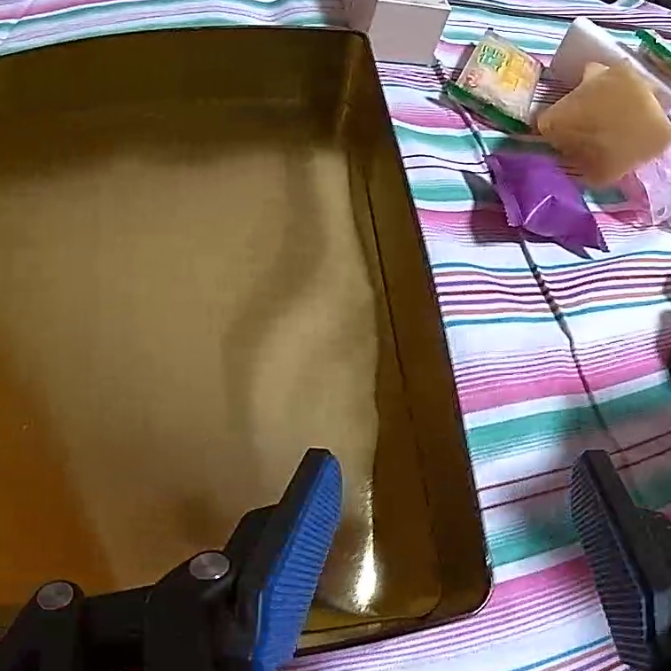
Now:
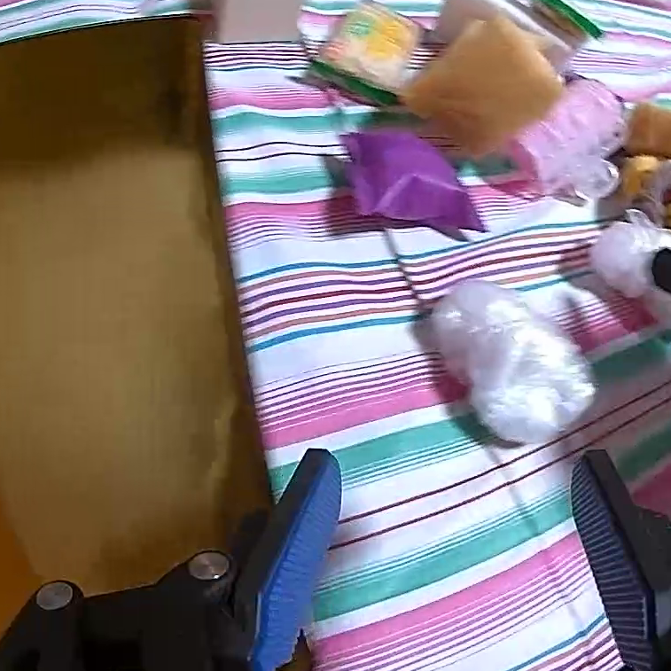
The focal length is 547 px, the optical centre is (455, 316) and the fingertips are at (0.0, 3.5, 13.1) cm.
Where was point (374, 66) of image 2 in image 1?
[504, 95]
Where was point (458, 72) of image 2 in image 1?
[588, 109]
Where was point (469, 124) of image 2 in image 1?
[595, 156]
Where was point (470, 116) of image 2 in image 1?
[597, 149]
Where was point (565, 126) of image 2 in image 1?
out of view
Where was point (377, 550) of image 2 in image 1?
[490, 521]
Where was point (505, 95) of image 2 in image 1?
[628, 133]
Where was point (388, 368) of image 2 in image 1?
[528, 359]
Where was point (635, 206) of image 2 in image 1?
out of view
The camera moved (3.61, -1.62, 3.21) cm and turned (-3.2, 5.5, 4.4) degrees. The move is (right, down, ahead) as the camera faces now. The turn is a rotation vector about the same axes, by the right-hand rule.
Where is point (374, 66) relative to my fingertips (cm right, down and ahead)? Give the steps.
Match in image 1: (504, 95)
Lens distortion: too large to triangulate
Estimated depth ≈ 28.8 cm
Right of the camera ≈ -4.6 cm
Down from the camera ≈ -14.3 cm
Offset = (right, down, depth) - fingertips = (-4.6, -14.3, 28.8) - (0.0, 3.5, 13.1) = (-4.6, -17.8, 15.7) cm
Would closing now pinch that exact spot? no
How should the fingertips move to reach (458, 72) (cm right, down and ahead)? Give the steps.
Match in image 1: (588, 109)
Lens distortion: too large to triangulate
Estimated depth ≈ 24.1 cm
Right of the camera ≈ 0.2 cm
Down from the camera ≈ -11.6 cm
Offset = (right, down, depth) - fingertips = (0.2, -11.6, 24.1) - (0.0, 3.5, 13.1) = (0.2, -15.1, 11.0) cm
Would closing now pinch that exact spot? no
